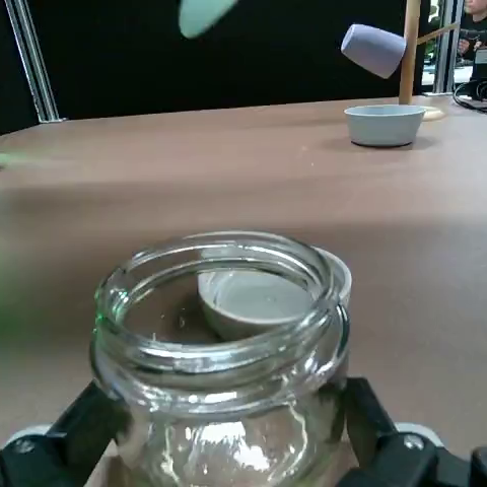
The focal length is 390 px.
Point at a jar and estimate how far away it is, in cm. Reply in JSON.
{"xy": [244, 413], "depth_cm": 11.5}
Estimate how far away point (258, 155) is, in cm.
58.1
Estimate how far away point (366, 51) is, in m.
0.73
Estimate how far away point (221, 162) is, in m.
0.56
